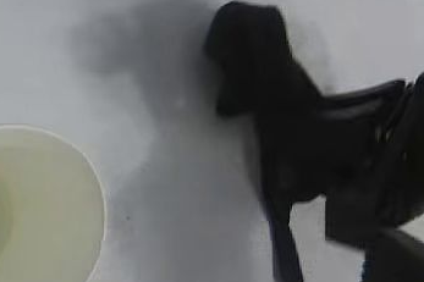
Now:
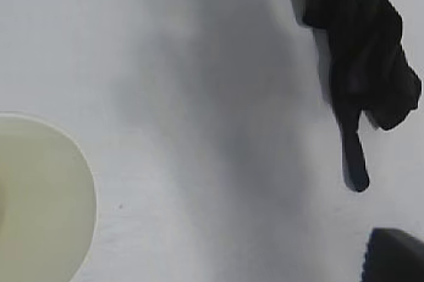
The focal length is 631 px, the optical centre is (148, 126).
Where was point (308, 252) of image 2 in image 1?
[315, 263]
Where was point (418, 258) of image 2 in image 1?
on the gripper
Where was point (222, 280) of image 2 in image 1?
out of view
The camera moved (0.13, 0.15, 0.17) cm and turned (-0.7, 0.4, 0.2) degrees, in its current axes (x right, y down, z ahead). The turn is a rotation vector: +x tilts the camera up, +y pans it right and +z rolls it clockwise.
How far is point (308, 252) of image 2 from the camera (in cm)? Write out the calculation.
Match in image 1: (315, 263)
Lens distortion: small
Without the rotation = (315, 263) rotated by (0.7, -0.4, -0.2) degrees = (310, 254)
Parallax in x = 310 − 308 = 2 px, too small to triangulate
Depth by eye ≈ 36.4 cm
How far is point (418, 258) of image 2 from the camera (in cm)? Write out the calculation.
Match in image 1: it moves with the camera, so can't triangulate
Depth by eye ≈ 10.6 cm
